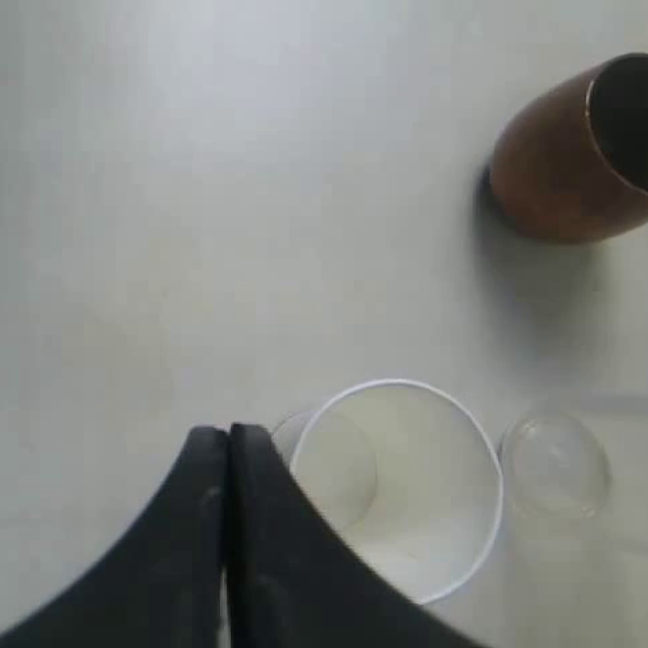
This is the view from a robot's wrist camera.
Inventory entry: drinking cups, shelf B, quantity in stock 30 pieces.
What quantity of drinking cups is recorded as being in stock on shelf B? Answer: The recorded quantity is 30 pieces.
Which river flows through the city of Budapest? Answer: The Danube
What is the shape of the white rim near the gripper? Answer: The white rim is round.
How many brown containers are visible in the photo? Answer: There is one brown container visible.
How big a vertical shift, in the gripper's frame, aims the gripper at the reddish-brown wooden cup @ <579, 150> in centimetres? Roughly is fine. Answer: 3 cm up relative to the gripper axis.
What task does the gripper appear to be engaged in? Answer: The gripper appears to be reaching for or handling a pale, translucent cup.
